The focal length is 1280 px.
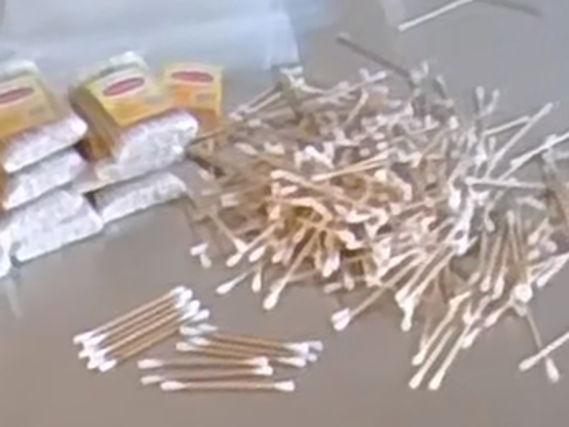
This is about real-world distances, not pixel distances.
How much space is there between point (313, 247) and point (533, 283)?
12.8 cm

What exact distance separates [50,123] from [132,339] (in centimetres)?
13.5

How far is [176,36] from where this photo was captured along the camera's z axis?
0.89 metres

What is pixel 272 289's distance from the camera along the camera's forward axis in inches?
29.95

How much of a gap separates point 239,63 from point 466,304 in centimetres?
24.0

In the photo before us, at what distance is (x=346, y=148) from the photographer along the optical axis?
2.568 feet

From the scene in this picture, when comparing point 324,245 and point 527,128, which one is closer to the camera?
point 324,245

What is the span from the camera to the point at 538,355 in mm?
735

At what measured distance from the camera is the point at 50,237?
759 mm

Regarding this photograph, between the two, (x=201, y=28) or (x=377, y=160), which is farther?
(x=201, y=28)

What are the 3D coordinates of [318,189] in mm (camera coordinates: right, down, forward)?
(20, -14, 766)

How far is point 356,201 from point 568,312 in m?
0.14

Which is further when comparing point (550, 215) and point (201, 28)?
point (201, 28)

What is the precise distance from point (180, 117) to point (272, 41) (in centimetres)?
13.7

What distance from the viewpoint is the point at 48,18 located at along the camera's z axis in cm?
89.2

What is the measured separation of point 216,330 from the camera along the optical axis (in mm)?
731

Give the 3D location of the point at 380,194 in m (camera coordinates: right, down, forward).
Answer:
(0.056, -0.011, 0.763)

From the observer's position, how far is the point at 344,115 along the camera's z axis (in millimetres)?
826

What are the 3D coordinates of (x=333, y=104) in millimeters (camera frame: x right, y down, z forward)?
(31, -71, 838)

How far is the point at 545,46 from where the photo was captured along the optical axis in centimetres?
160.9

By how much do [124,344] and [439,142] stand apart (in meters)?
0.24
